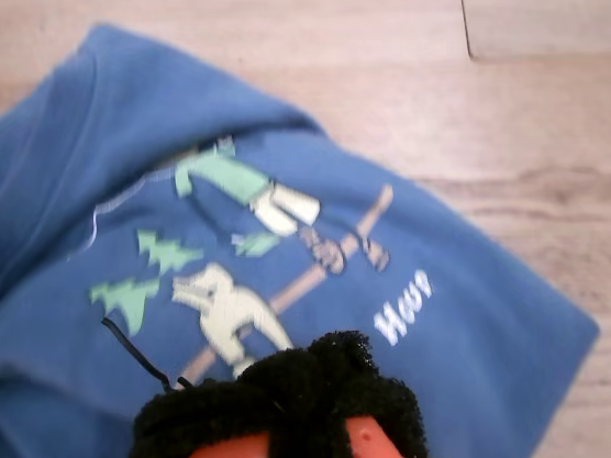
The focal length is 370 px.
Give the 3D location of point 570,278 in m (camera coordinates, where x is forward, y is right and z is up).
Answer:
(0.203, 0.137, -0.025)

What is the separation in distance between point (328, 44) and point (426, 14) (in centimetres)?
6.4

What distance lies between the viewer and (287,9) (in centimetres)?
23.2

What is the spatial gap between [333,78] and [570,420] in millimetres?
216

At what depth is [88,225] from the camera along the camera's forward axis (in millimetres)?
185

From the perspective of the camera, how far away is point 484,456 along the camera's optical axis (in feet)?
0.57

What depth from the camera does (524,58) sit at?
0.23 m

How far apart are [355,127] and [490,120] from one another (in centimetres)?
7.7

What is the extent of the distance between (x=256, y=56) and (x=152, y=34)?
0.230 ft

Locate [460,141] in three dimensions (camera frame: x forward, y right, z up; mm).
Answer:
(218, 88, 50)

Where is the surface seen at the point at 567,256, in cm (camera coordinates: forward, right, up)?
(20.5, 13.7, -1.4)

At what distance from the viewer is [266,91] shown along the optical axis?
0.22 meters

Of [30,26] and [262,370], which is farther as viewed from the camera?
[30,26]

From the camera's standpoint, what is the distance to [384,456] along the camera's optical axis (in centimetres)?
7.7

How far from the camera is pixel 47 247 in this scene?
0.18 m

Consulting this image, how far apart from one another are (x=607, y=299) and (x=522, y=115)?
107mm

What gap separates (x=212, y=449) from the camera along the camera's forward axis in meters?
0.08

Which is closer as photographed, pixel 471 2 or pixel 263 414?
pixel 263 414

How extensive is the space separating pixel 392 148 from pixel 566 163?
9.5cm

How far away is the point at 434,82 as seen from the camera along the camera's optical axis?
22.4 centimetres
